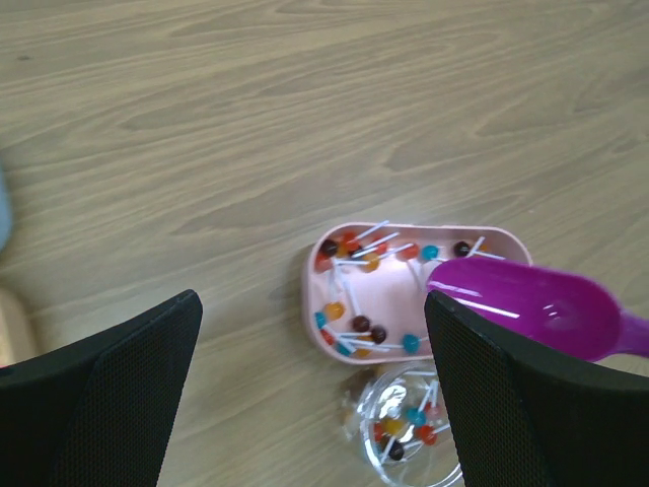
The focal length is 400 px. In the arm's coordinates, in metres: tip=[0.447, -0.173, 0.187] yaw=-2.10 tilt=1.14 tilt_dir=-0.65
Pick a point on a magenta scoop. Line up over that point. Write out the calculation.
Magenta scoop: pixel (562, 309)
Going straight down, the gripper lands at: (264, 324)
Error right in the picture ≈ 0.179 m
Error up in the picture ≈ 0.005 m
Picture right, in the arm's axes = (cos(yaw), sin(yaw)) = (cos(-2.10), sin(-2.10)) = (-0.505, -0.863)
Picture up, in the arm's axes = (-sin(yaw), cos(yaw)) = (0.863, -0.505)
Move = error right × picture right + error up × picture up = 0.179 × (-0.505, -0.863) + 0.005 × (0.863, -0.505) = (-0.086, -0.157) m
Target = tip + move = (0.447, -0.173) + (-0.086, -0.157) = (0.361, -0.330) m
Length of the move = √((-0.086)² + (-0.157)²) = 0.179 m
Lined up to begin with (within 0.02 m)? 0.179 ≥ 0.02, so no
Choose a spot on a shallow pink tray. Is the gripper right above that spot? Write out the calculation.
Shallow pink tray: pixel (390, 293)
Going straight down, the gripper lands at: (264, 324)
Error right in the picture ≈ 0.103 m
Error up in the picture ≈ 0.026 m
Picture right, in the arm's axes = (cos(yaw), sin(yaw)) = (cos(-2.10), sin(-2.10)) = (-0.505, -0.863)
Picture up, in the arm's axes = (-sin(yaw), cos(yaw)) = (0.863, -0.505)
Move = error right × picture right + error up × picture up = 0.103 × (-0.505, -0.863) + 0.026 × (0.863, -0.505) = (-0.030, -0.102) m
Target = tip + move = (0.447, -0.173) + (-0.030, -0.102) = (0.417, -0.275) m
Length of the move = √((-0.030)² + (-0.102)²) = 0.106 m
Lined up (within 0.02 m)? 0.106 ≥ 0.02, so no
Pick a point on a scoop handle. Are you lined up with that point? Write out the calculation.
Scoop handle: pixel (630, 342)
Going straight down, the gripper lands at: (264, 324)
Error right in the picture ≈ 0.202 m
Error up in the picture ≈ -0.016 m
Picture right, in the arm's axes = (cos(yaw), sin(yaw)) = (cos(-2.10), sin(-2.10)) = (-0.505, -0.863)
Picture up, in the arm's axes = (-sin(yaw), cos(yaw)) = (0.863, -0.505)
Move = error right × picture right + error up × picture up = 0.202 × (-0.505, -0.863) + (-0.016) × (0.863, -0.505) = (-0.116, -0.166) m
Target = tip + move = (0.447, -0.173) + (-0.116, -0.166) = (0.331, -0.339) m
Length of the move = √((-0.116)² + (-0.166)²) = 0.203 m
Lined up (within 0.02 m)? 0.203 ≥ 0.02, so no
